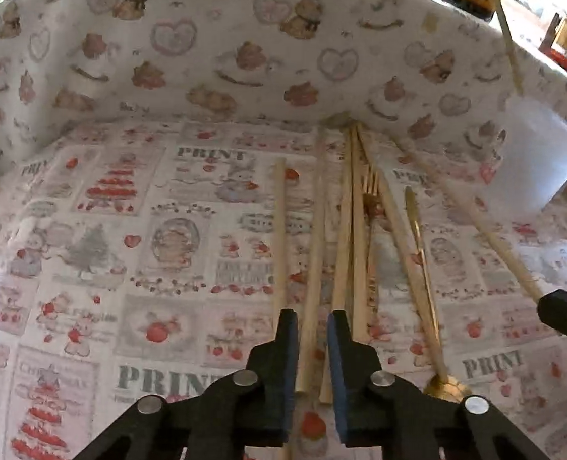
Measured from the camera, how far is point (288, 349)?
93mm

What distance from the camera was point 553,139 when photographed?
165mm

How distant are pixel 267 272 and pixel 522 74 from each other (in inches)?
12.86

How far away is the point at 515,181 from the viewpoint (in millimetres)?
213

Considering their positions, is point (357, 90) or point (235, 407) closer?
point (235, 407)

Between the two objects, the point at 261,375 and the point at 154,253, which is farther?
the point at 154,253

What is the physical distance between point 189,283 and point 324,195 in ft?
0.361

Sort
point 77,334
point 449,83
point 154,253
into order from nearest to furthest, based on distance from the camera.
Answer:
point 77,334 → point 154,253 → point 449,83

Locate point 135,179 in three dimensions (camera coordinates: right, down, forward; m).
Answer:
(-0.105, -0.036, 0.199)

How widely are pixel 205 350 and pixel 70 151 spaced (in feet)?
0.675

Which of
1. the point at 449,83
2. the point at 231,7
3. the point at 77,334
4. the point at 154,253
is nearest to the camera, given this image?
the point at 77,334

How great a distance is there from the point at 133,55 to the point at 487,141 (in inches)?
14.70

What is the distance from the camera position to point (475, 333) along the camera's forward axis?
15.3 cm

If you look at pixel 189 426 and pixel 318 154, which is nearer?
pixel 189 426

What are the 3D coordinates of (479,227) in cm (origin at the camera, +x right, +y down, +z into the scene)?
(16.2, -0.3, 22.0)

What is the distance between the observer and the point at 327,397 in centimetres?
12.2

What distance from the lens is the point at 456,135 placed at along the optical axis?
293 mm

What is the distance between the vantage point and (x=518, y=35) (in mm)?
274

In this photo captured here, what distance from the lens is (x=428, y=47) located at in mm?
216

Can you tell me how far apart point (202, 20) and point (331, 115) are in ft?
0.466

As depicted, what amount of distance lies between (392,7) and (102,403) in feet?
1.036

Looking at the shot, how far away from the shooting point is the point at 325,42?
0.696 ft

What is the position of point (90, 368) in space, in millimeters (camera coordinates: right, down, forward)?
(-92, 63, 114)
